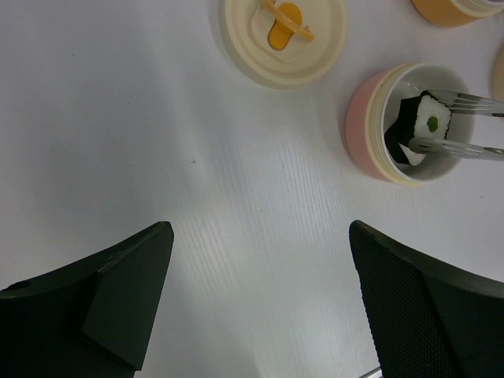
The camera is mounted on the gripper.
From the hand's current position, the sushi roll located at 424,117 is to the right.
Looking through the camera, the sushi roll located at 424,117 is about 10.4 inches away.
